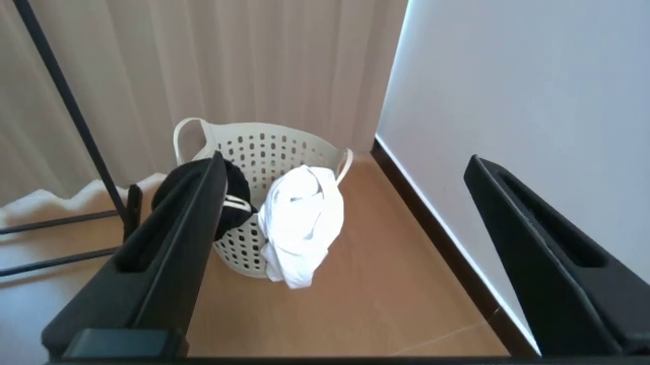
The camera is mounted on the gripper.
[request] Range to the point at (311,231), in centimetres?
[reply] Roughly 72.4 cm
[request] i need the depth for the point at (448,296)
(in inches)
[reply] Roughly 40.2 in
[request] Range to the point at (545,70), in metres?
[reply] Roughly 0.735 m
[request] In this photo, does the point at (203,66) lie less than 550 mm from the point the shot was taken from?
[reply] No
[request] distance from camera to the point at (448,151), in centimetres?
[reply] Roughly 106.9 cm
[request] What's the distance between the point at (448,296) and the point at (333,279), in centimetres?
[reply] Roughly 36.3 cm
